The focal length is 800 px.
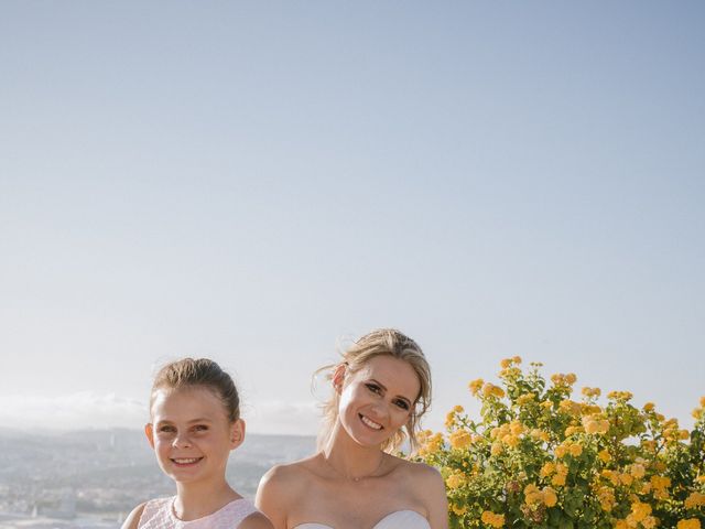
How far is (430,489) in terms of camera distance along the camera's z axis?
12.6 feet

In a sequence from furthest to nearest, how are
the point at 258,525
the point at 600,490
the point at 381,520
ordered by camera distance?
the point at 600,490, the point at 381,520, the point at 258,525

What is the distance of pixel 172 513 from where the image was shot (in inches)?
115

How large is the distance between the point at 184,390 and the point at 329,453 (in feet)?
3.97

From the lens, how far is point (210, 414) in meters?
2.81

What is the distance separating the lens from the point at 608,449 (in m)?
5.45

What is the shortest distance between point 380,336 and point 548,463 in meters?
1.58

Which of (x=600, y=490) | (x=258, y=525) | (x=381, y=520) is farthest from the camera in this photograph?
(x=600, y=490)

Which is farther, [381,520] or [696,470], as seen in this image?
[696,470]

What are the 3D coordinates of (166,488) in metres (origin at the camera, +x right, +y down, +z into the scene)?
(-2.88, 3.48, 12.50)

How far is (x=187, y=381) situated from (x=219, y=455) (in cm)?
28

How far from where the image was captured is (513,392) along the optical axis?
576 centimetres

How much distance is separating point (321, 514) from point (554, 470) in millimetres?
1700

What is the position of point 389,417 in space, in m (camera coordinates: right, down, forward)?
(0.16, 0.68, 3.57)

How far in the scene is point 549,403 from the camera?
5.51m

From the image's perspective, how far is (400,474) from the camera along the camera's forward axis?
3.86 m

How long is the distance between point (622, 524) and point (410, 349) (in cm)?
205

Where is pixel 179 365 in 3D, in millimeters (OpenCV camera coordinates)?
(-631, 367, 2928)

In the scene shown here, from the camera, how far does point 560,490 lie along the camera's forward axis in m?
4.71

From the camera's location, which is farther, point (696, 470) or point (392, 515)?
point (696, 470)

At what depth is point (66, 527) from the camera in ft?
16.1

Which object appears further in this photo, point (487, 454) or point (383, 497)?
point (487, 454)

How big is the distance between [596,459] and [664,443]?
1.03 metres
